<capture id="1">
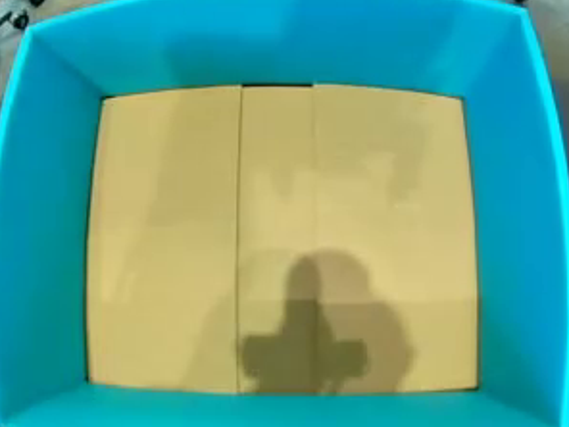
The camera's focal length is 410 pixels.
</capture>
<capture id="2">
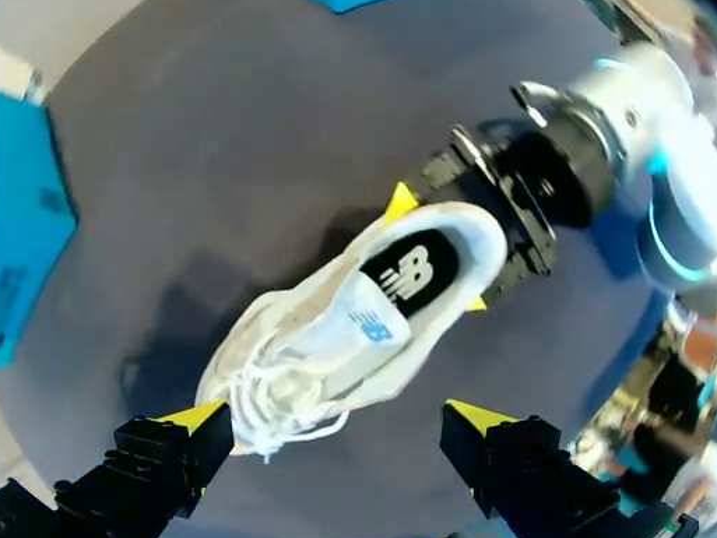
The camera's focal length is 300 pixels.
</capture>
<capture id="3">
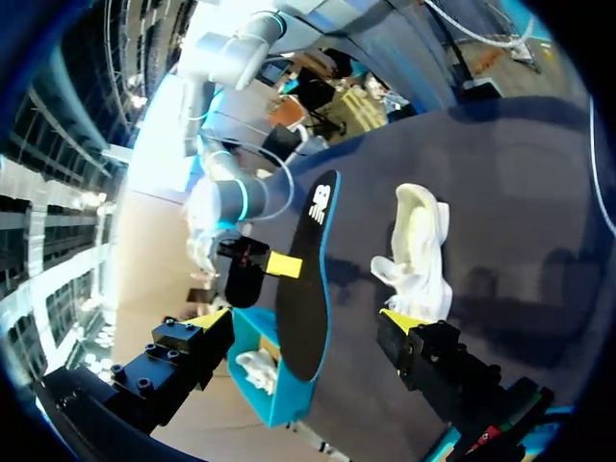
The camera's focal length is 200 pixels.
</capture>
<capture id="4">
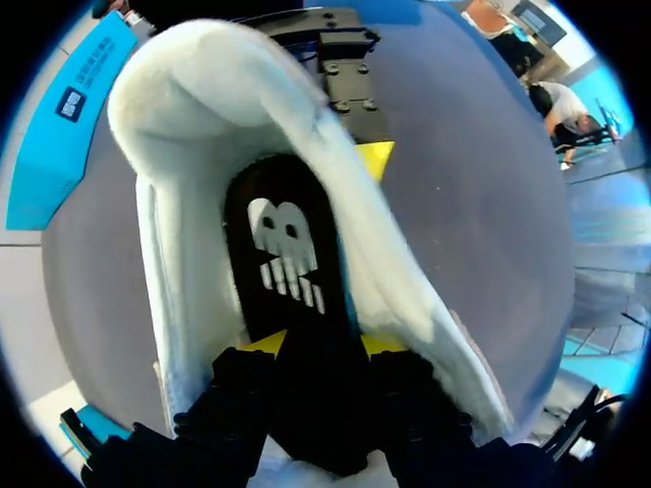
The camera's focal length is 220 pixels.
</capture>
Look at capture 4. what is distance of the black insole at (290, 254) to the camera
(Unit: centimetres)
about 10.1 centimeters
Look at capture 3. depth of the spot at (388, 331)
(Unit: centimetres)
about 9.0 centimeters
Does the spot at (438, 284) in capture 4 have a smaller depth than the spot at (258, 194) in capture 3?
yes
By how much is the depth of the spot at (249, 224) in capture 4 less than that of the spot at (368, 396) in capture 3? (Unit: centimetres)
25.5 centimeters
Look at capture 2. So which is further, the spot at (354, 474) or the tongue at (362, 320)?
the spot at (354, 474)
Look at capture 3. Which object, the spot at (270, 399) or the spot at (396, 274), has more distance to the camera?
the spot at (270, 399)
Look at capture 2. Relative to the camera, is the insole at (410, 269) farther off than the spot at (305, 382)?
yes
